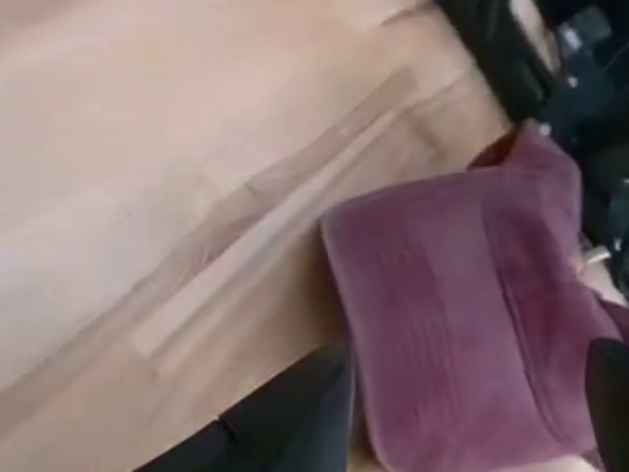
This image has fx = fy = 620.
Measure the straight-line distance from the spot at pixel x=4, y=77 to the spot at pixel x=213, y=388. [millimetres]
127 mm
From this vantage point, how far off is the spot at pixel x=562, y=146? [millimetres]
460 mm
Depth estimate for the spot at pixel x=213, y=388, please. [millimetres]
227 mm
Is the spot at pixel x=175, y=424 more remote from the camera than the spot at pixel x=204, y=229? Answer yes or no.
No
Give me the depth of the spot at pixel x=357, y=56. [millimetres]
375 mm
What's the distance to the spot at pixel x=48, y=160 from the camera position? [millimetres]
227 mm
